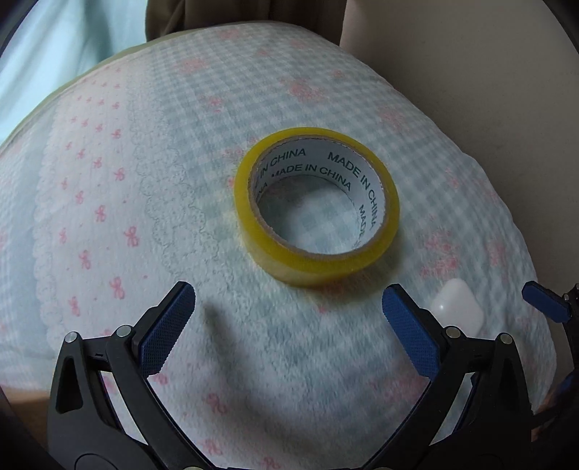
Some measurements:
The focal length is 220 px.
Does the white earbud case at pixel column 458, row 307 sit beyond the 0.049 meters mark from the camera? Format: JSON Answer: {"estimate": true}
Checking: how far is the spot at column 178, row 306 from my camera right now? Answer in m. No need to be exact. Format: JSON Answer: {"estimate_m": 0.09}
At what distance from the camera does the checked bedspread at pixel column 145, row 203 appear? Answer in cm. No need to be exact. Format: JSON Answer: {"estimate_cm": 13}
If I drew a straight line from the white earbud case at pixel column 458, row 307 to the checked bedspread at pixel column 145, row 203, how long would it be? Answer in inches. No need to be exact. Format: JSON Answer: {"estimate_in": 9}
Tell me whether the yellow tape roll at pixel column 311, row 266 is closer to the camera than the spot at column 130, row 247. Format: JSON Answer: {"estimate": true}
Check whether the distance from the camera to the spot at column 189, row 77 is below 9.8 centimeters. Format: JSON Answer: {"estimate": false}
